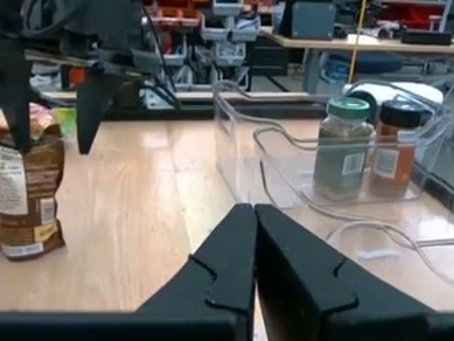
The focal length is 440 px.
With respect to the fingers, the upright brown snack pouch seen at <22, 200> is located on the left.
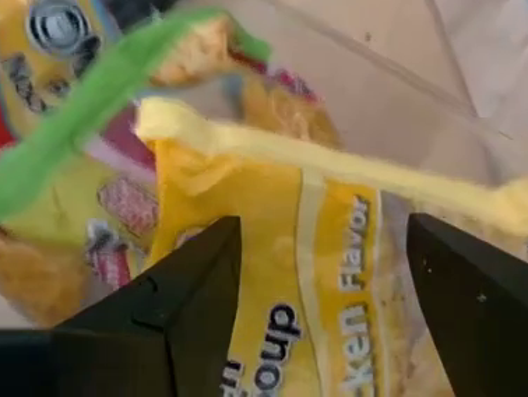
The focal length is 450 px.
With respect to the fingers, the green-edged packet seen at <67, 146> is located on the left.
